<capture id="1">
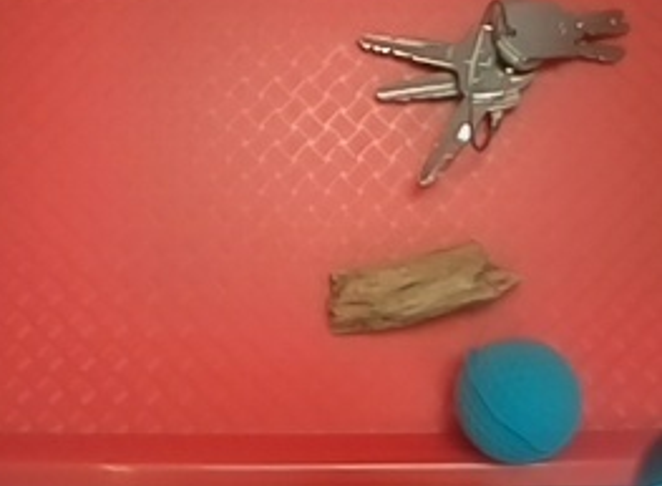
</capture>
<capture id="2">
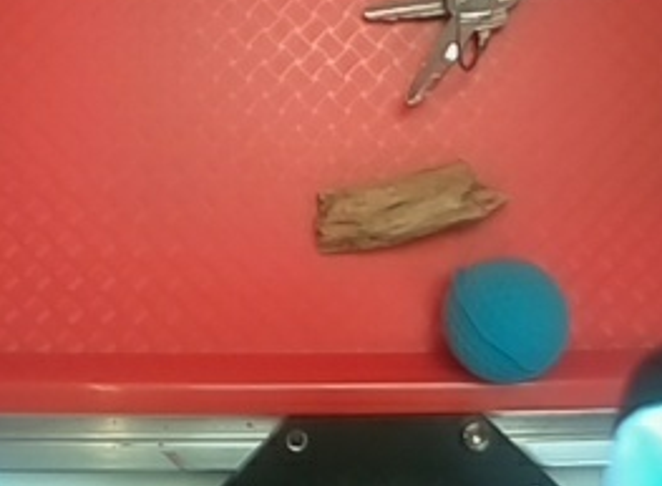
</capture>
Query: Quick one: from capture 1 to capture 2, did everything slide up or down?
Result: up
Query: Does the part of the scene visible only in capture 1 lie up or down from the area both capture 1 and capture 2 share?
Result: up
